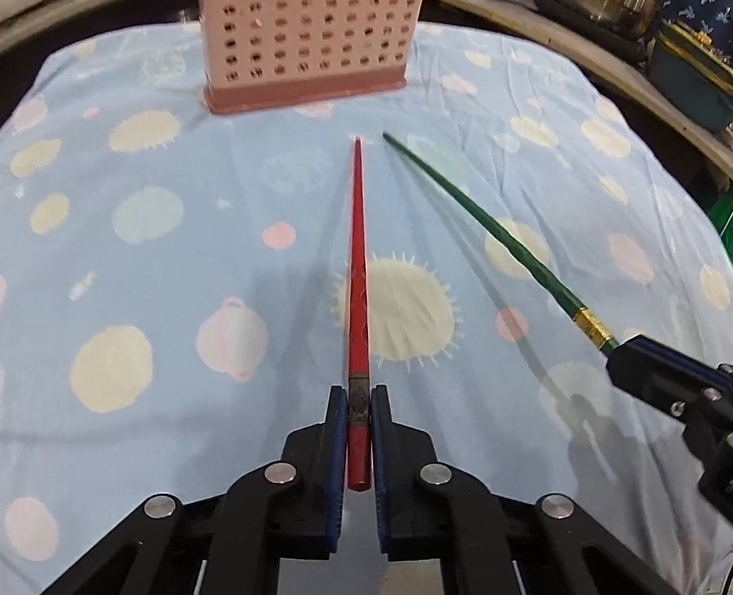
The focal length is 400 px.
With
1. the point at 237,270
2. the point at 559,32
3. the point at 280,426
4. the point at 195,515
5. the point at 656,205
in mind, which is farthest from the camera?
the point at 559,32

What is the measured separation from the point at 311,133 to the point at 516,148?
170 mm

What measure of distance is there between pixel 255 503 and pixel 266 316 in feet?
0.411

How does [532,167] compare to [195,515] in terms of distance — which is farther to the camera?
[532,167]

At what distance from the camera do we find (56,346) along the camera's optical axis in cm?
15.5

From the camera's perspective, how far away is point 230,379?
16.6 centimetres

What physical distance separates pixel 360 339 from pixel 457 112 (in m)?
0.268

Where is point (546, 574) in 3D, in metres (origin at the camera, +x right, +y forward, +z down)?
(0.033, 0.053, 0.051)

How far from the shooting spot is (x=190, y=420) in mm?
151

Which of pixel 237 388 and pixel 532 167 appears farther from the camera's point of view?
pixel 532 167

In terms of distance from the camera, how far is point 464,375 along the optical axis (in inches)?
7.23

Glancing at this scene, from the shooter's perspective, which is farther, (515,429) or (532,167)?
(532,167)

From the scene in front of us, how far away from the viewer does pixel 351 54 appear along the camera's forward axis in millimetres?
285

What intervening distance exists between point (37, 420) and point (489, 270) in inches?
10.14

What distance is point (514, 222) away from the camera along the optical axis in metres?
0.250

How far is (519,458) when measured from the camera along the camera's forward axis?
162 millimetres

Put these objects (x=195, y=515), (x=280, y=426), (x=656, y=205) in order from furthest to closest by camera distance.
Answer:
(x=656, y=205) → (x=280, y=426) → (x=195, y=515)

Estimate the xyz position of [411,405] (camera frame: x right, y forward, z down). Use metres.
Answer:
(0.020, 0.171, 0.048)

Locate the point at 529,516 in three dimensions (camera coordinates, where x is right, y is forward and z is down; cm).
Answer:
(3.4, 6.8, 4.6)

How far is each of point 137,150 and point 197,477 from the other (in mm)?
234

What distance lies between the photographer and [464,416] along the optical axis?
0.563ft

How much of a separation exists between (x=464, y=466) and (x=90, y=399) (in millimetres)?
173

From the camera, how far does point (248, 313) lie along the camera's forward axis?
187 mm
